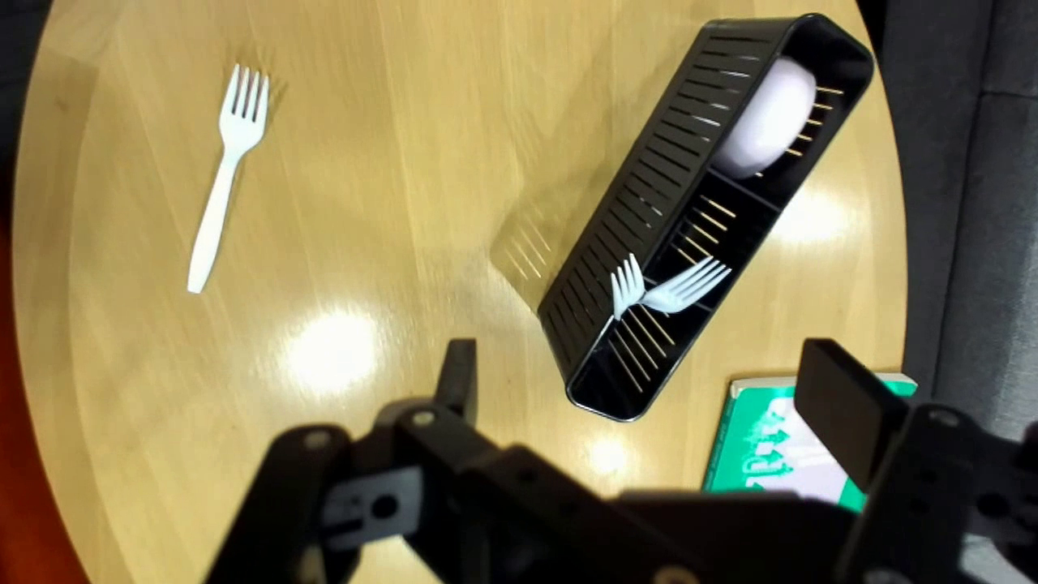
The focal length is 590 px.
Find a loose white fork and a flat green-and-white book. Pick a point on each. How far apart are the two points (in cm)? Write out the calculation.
Loose white fork: at (229, 153), depth ≈ 37.2 cm
Flat green-and-white book: at (754, 446), depth ≈ 58.6 cm
Difference in the image plane ≈ 47.5 cm
Depth difference = 58.6 - 37.2 = 21.4 cm
Straight-line distance = sqrt(difference in the image plane^2 + depth difference^2) = sqrt(47.5^2 + 21.4^2) = 52.1 cm
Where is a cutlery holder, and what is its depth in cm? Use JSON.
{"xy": [661, 175], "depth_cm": 37.8}
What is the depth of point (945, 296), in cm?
85.8
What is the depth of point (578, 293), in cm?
41.5
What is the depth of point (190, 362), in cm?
42.7
